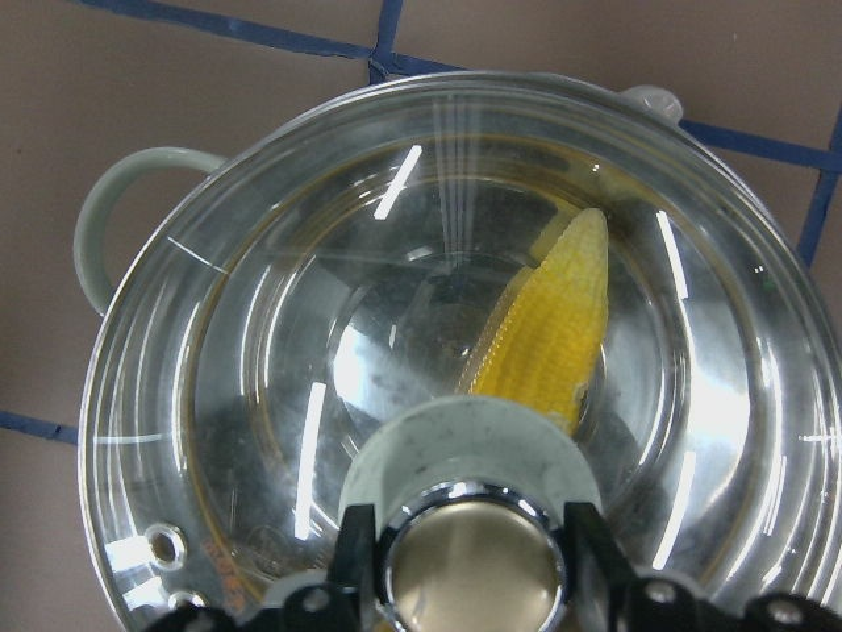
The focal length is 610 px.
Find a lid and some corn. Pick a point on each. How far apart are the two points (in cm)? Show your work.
Lid: at (311, 299), depth ≈ 23.8 cm
Corn: at (536, 352), depth ≈ 24.1 cm
Difference in the image plane ≈ 9.1 cm
Depth difference = 24.1 - 23.8 = 0.3 cm
Distance = √(difference in the image plane² + depth difference²) = √(9.1² + 0.3²) = 9.1 cm
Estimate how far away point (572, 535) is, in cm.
14.3
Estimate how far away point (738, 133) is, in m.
0.312
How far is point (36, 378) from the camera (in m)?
0.342
